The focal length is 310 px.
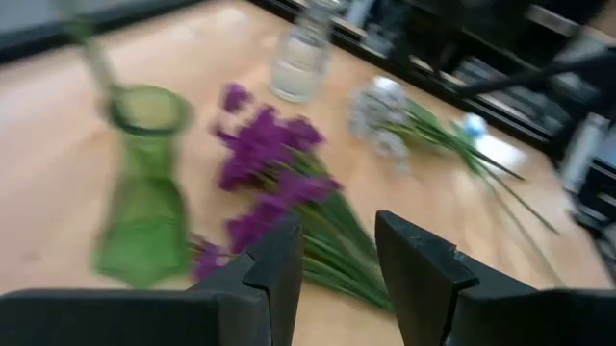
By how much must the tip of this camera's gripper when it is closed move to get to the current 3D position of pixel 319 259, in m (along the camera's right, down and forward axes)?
(-0.003, 0.050, 0.148)

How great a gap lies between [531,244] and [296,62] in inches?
15.12

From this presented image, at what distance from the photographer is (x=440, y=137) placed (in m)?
0.459

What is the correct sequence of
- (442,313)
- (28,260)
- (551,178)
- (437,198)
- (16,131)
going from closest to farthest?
(442,313)
(28,260)
(16,131)
(437,198)
(551,178)

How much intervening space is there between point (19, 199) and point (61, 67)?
0.564 ft

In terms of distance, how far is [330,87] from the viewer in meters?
0.503

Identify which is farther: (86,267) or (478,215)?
(478,215)

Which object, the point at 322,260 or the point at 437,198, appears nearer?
the point at 322,260

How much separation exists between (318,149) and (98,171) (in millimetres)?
223

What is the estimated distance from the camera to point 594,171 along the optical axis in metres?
0.635

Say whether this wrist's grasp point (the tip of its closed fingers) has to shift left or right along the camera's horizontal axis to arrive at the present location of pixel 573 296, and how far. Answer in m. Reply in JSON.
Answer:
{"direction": "right", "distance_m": 0.020}

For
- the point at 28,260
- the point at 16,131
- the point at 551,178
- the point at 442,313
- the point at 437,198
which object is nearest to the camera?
the point at 442,313

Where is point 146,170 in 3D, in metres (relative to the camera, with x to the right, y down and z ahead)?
(-0.084, -0.003, 0.160)

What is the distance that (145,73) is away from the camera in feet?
1.185

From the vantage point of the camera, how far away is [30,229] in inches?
8.17

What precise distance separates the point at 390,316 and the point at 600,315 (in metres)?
0.248

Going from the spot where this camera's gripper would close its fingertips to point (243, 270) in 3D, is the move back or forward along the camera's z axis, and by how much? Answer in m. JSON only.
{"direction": "back", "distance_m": 0.043}

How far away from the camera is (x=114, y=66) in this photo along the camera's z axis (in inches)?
13.73

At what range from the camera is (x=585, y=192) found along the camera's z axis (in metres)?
0.658

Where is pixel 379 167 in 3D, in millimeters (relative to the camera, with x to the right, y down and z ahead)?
(88, -11, 399)

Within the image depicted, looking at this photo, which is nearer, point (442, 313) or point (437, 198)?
point (442, 313)

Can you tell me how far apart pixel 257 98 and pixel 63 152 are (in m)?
0.221

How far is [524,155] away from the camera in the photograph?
23.59 inches

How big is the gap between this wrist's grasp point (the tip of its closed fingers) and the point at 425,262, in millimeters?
43

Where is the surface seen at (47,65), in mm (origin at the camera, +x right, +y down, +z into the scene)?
(-267, -112, 313)

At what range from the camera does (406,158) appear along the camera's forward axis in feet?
1.437

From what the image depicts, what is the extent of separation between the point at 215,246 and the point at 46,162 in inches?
5.86
